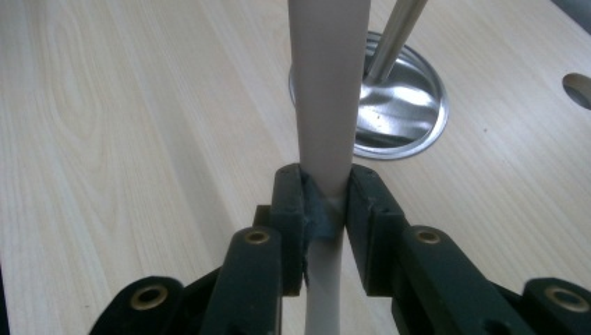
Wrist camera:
Query: what is distance of the pole at (392, 38) to the camera
a: 0.453 m
b: 0.232 m
Result: b: 0.232 m
Query: Tell me the distance from the viewpoint to the spot at pixel (194, 159).
a: 0.369 m
b: 0.229 m
Result: b: 0.229 m
Query: How much distance lies between the spot at pixel (241, 310) and the spot at pixel (308, 76), point to point?
a: 0.028 m
b: 0.050 m
c: 0.156 m
d: 0.088 m
Result: b: 0.050 m
Query: Could you work out the distance between the spatula handle at (328, 90) and the pole at (392, 38)?
a: 0.602 m
b: 0.341 m
c: 0.110 m
d: 0.194 m
Result: d: 0.194 m
Query: If you stretched a string from the spot at pixel (328, 126) straight to the spot at pixel (354, 56), how long would it be in meters?
Result: 0.019 m
Query: I'd like the distance from the camera to the spatula handle at (328, 90).
a: 0.070 m
b: 0.038 m
Result: a: 0.070 m
Query: the camera and the spot at pixel (308, 76) less than 0.16 m apart?
a: No
b: Yes
Result: b: Yes
